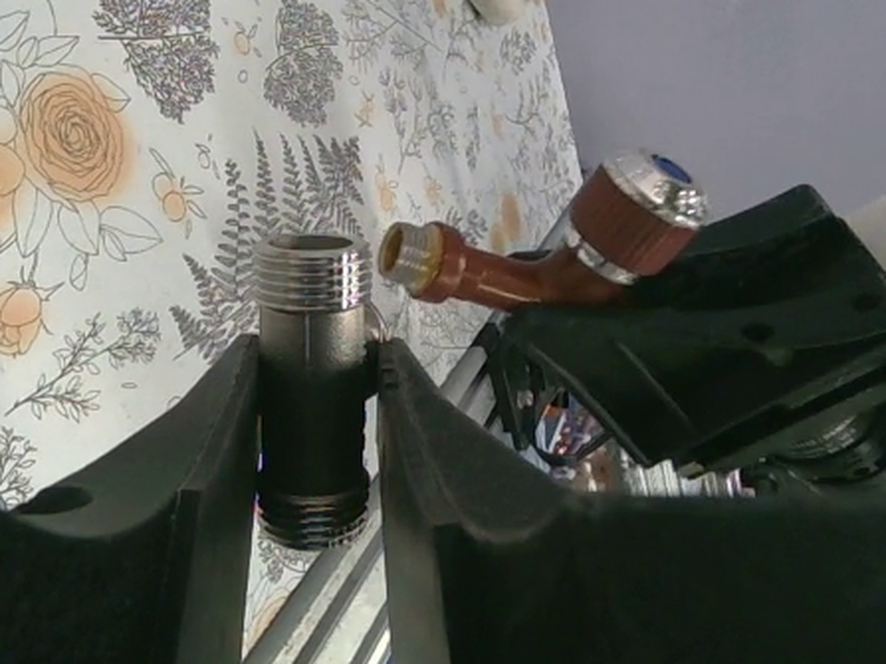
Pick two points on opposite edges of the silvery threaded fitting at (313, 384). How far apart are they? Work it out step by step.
Physical size ≈ 5.2 cm
Endpoints: (313, 234), (313, 550)
Size in the image = 550 - 234 = 316 px
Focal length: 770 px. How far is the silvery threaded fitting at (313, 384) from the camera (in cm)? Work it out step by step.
Distance = focal length · physical size / size in the image = 770 · 5.2 / 316 = 12.7 cm
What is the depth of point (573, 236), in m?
0.261
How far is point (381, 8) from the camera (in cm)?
41.2
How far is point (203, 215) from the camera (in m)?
0.270
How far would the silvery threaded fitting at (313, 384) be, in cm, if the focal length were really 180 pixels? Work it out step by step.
Distance = focal length · physical size / size in the image = 180 · 5.2 / 316 = 3.0 cm
